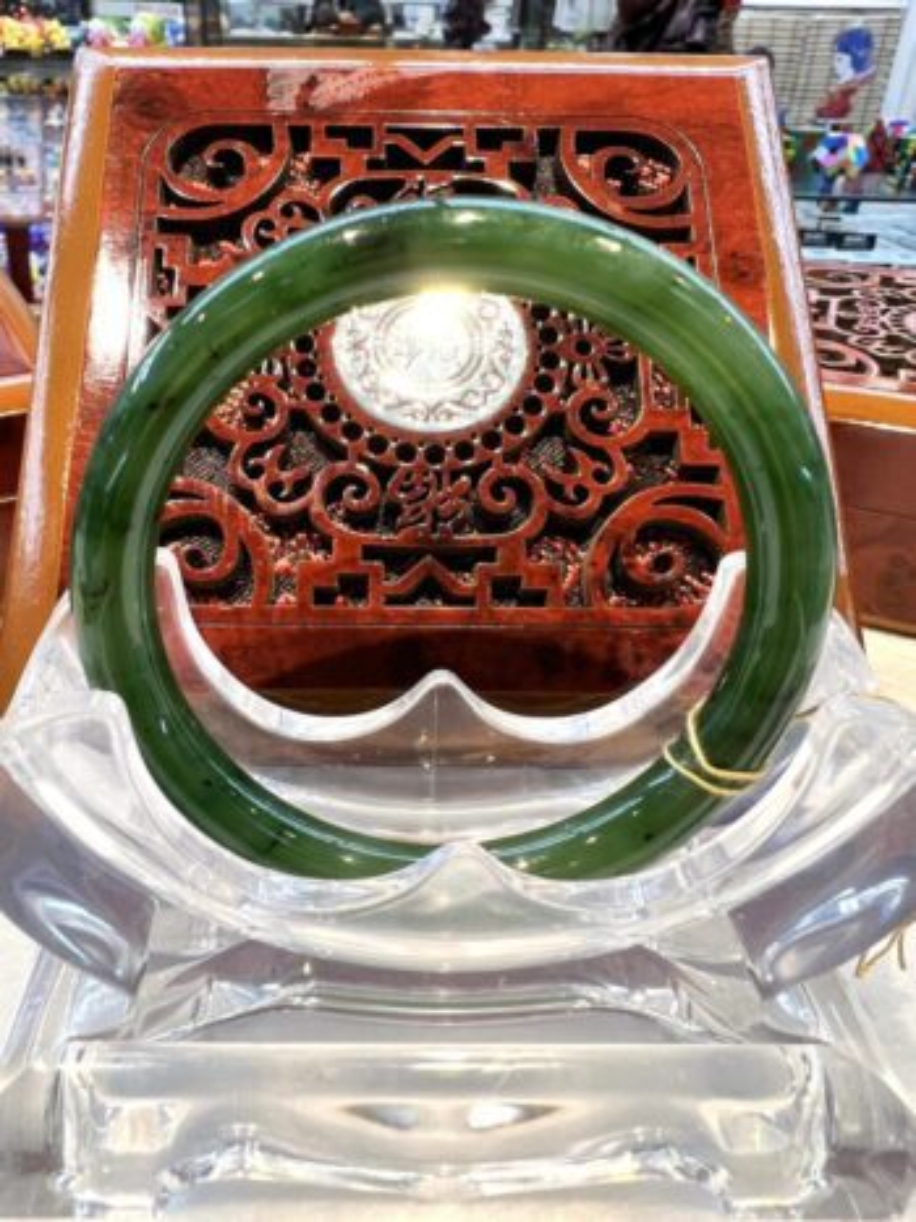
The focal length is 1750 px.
The width across the jade bracelet works out to 3 inches.
